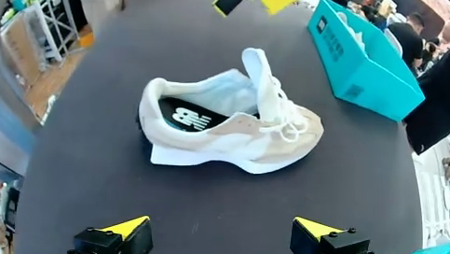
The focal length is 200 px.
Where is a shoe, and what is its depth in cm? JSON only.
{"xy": [238, 119], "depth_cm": 21.5}
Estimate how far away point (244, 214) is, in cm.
27.6
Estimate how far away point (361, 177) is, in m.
0.332
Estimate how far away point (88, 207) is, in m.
0.241
